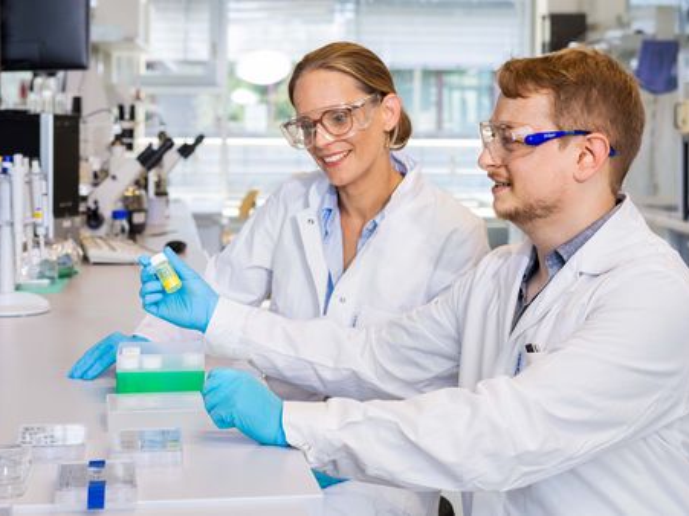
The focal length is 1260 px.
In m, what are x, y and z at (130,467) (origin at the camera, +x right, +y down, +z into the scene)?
(-0.25, 0.24, 1.48)

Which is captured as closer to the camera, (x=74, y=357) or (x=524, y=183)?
(x=524, y=183)

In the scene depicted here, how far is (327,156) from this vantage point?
244 cm

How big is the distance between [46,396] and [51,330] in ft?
2.01

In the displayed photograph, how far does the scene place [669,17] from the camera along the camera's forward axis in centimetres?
718

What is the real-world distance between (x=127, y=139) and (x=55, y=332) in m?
3.14

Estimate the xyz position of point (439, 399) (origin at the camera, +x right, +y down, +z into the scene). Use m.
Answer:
(0.12, 0.18, 1.58)

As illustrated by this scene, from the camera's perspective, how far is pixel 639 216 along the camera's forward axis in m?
1.79

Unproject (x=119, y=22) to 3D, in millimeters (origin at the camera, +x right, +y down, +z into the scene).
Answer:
(-984, -1035, 5572)

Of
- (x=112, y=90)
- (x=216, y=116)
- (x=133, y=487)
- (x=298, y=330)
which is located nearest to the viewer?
(x=133, y=487)

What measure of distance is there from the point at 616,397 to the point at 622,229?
0.29m

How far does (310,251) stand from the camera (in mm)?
2519

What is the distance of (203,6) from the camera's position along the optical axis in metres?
8.56

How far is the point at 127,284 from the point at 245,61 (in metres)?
4.80

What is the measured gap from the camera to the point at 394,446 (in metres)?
1.56

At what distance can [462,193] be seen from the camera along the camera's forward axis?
29.3ft

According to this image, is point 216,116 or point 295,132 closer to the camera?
point 295,132

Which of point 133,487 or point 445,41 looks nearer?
point 133,487

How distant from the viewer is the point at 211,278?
2.72m

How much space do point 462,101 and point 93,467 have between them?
7610 millimetres

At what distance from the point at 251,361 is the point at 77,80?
3752 millimetres

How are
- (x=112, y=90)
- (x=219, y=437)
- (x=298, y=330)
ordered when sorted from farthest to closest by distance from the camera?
1. (x=112, y=90)
2. (x=298, y=330)
3. (x=219, y=437)

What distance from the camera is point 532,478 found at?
158cm
